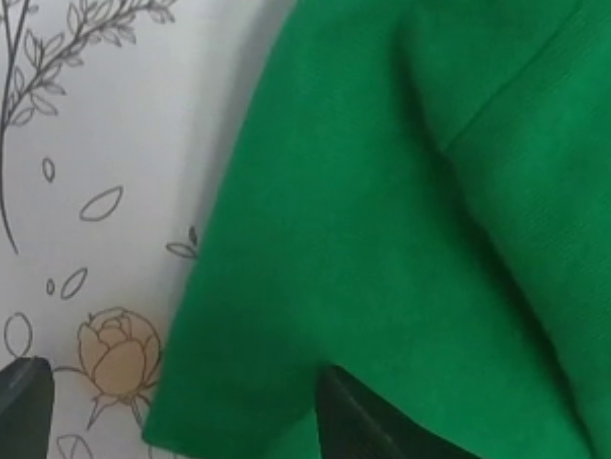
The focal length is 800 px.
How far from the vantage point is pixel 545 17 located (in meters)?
0.114

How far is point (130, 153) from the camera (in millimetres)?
137

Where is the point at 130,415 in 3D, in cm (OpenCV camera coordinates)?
(-3.5, 3.7, 15.6)

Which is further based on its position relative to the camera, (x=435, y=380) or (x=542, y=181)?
(x=435, y=380)

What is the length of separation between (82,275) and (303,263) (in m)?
0.041

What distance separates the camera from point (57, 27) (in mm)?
128

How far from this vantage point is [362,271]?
14.4 cm

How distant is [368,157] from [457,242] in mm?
23

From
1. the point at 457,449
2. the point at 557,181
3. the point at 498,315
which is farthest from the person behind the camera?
the point at 498,315

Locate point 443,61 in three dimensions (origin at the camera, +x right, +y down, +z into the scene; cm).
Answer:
(2.0, -2.4, 12.3)

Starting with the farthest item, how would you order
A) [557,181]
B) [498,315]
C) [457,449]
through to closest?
[498,315] > [557,181] > [457,449]

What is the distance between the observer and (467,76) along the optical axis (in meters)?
0.122

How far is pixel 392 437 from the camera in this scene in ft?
0.342

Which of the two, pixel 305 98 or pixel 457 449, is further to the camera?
pixel 305 98

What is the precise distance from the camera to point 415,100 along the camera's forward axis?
0.132 meters

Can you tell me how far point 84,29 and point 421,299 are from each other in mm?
75

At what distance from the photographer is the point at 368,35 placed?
12.4 centimetres

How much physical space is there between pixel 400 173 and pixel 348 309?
27 millimetres

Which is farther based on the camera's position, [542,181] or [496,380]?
[496,380]

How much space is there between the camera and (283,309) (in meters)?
0.145

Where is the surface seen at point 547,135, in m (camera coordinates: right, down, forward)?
(0.034, -0.013, 0.121)

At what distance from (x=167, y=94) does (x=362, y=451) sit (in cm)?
6.7

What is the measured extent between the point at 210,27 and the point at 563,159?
0.059 m
